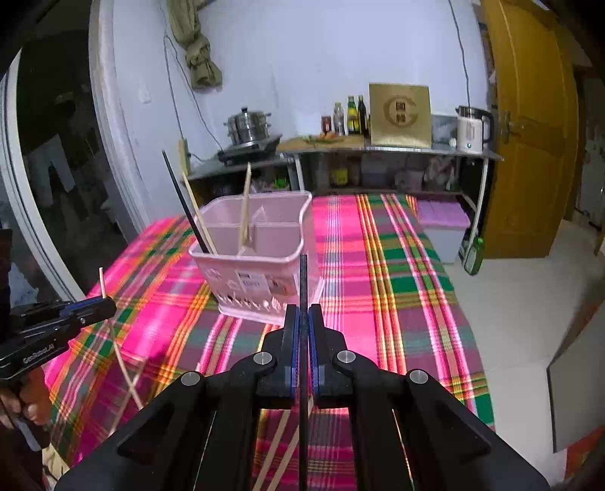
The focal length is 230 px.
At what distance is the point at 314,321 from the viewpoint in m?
0.101

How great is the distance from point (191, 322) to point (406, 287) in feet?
1.050

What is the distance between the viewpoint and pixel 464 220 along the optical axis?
1.075 m

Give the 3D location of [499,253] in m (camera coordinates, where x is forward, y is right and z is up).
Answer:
(1.140, 1.336, 0.002)

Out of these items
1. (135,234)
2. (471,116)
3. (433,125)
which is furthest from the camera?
(135,234)

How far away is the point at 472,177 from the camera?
1.090 meters

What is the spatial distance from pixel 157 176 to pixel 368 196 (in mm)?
1142

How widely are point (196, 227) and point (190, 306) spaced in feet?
0.468

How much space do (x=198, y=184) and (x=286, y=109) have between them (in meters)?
0.759

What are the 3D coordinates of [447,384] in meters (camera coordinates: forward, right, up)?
(0.181, 0.155, -0.139)

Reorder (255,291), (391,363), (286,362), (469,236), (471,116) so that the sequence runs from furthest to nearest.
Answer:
(469,236), (471,116), (255,291), (391,363), (286,362)

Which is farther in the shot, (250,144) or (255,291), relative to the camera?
(250,144)

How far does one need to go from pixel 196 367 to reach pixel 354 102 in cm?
150.3

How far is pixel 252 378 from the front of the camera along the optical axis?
0.066 meters

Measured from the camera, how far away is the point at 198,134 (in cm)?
132.1

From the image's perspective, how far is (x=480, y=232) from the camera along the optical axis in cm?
112.5

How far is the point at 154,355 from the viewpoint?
267 millimetres

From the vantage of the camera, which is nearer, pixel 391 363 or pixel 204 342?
pixel 391 363

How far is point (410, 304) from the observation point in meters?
0.278

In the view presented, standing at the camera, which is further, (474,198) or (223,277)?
(474,198)

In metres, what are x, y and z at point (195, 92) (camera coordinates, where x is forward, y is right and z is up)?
(1.223, -0.741, 1.132)

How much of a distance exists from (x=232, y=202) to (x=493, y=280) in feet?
4.919

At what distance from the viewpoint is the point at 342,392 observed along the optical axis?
6.3cm
